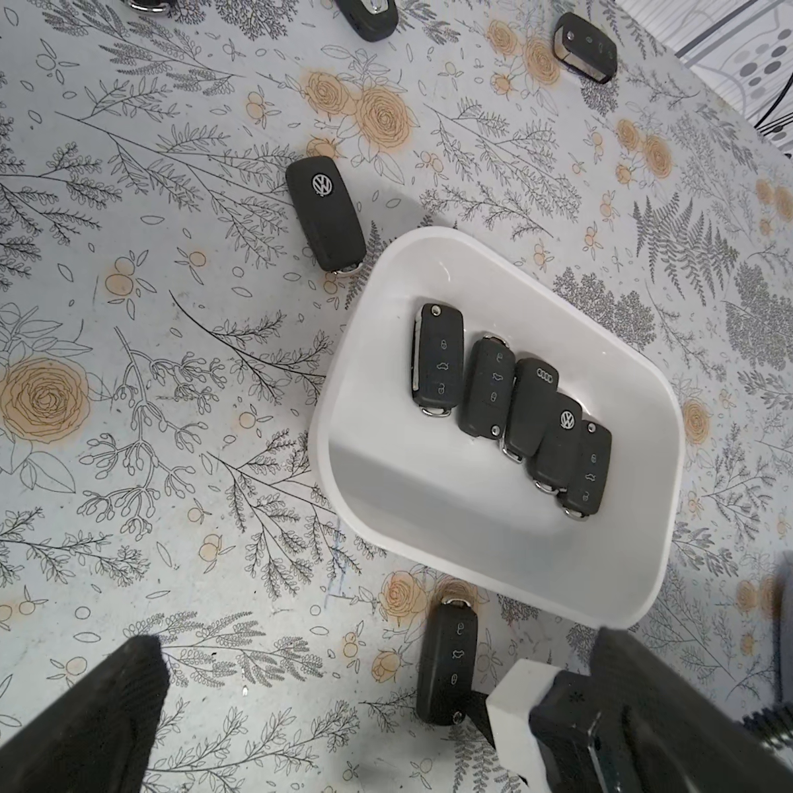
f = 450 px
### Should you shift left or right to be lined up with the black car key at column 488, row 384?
right

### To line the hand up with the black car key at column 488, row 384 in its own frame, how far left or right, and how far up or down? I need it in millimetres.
right by 80; down by 39

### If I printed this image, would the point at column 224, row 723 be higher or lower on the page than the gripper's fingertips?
lower

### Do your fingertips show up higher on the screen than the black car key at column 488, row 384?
no

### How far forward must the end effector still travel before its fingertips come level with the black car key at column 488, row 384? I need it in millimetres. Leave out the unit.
210

